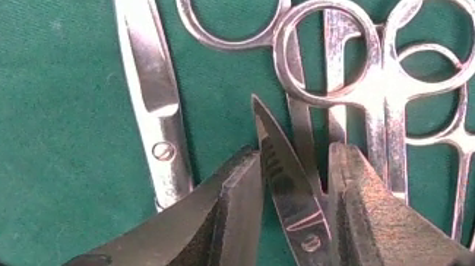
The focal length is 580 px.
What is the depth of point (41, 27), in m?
0.134
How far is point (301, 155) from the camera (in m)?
0.154
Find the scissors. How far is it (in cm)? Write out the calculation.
Position in the image: (383, 86)
Endpoints: (284, 16), (432, 95)
Size in pixels = √((432 - 284)² + (95 - 16)²) = 168 px
Real size ≈ 4.4 cm
Distance = focal length · real size / size in pixels = 580 · 4.4 / 168 = 15.2 cm
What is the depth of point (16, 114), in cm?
14.0
